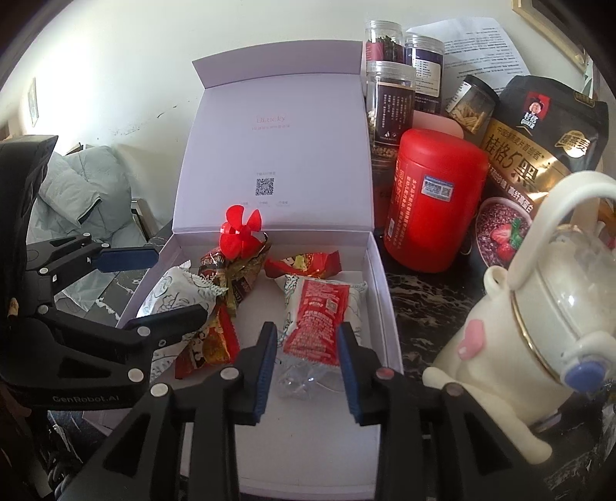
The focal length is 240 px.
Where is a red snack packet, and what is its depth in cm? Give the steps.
Location: (317, 265)
Edges: (264, 269), (340, 264)
Size in pixels = sqrt((340 - 264)**2 + (269 - 264)**2) = 76 px
Physical size ~ 7.4 cm
Distance = focal length * physical size / size in pixels = 240 * 7.4 / 76 = 23.4 cm
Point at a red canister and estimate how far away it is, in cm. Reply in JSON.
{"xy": [441, 171], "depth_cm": 17.7}
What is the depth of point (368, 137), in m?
0.23
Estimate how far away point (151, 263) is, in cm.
16.8
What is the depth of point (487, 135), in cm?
21.4
